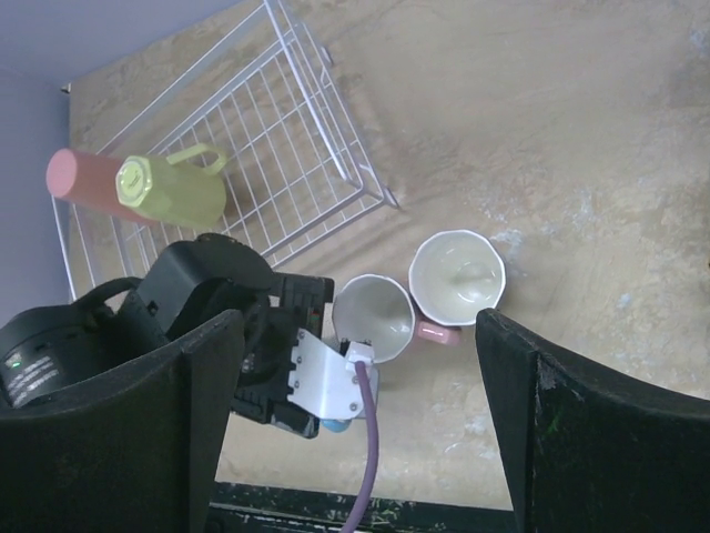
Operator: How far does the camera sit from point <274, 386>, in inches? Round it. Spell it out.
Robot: fourteen inches
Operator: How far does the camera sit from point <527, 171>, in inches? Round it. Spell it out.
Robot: eighteen inches
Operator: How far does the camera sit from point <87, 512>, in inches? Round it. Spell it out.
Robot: three inches
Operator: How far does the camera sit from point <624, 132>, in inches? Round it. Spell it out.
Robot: seventeen inches
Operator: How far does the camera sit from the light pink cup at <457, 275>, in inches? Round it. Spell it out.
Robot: nineteen inches
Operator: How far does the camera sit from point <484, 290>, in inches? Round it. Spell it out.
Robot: nineteen inches
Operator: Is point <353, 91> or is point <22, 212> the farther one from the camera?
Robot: point <22, 212>
